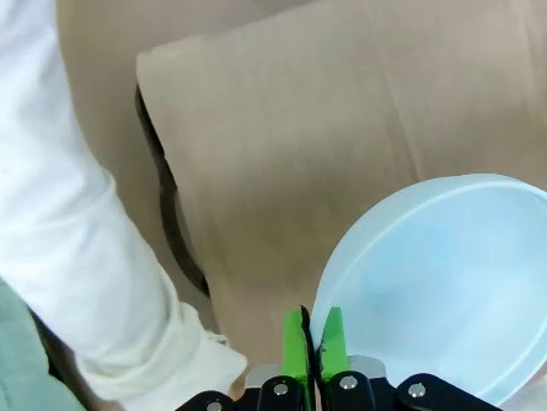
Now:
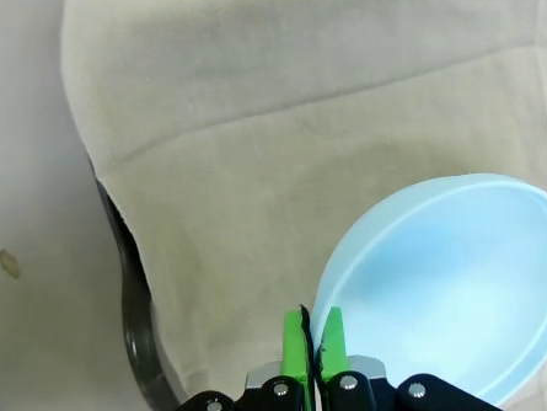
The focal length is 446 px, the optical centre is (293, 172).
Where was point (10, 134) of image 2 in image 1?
[98, 127]
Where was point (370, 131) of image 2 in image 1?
[277, 104]
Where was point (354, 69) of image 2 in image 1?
[262, 74]
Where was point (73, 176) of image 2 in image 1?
[132, 145]
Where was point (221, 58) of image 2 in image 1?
[198, 76]
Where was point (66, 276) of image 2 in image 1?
[129, 201]
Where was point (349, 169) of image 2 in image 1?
[269, 124]
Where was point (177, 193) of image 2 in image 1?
[183, 142]
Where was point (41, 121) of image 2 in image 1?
[114, 119]
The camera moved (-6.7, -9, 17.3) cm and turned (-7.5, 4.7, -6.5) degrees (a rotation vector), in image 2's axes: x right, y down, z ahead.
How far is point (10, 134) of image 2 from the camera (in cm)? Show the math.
Match in image 1: (98, 127)
Lens distortion: too large to triangulate
Depth ≈ 17.3 cm
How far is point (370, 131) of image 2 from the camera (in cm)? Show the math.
Match in image 1: (277, 104)
Lens distortion: small
Corrected for the turn = (277, 104) rotated by (7.5, -4.7, 6.5) degrees = (251, 39)
Shift in x = 251 - 370 = -119 px
Pixels from centre = 251 - 293 = -42 px
Depth = (focal length * move right - pixels from centre * move ahead) / shift = (446 * (-6.7) - (-42) * 17.3) / (-119) = (-2988.2 - (-726.6)) / (-119) = -2261.6 / (-119) = 19.0 cm
